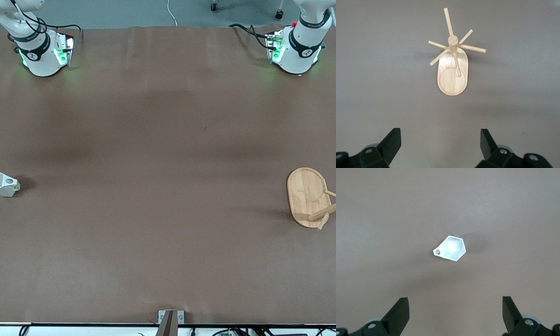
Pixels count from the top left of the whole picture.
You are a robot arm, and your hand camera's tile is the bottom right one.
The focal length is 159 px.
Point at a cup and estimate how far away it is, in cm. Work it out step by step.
Position in the image: (450, 248)
Opposite edges: (443, 257), (462, 239)
Apparent size = √((462 − 443)² + (257 − 239)²) = 26 px
Physical size ≈ 9.9 cm
Distance from the camera = focal length × physical size ÷ apparent size = 159 × 9.9 ÷ 26 = 60.5 cm
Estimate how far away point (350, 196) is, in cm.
58.5
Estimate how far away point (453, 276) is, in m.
0.618
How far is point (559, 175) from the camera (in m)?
0.582
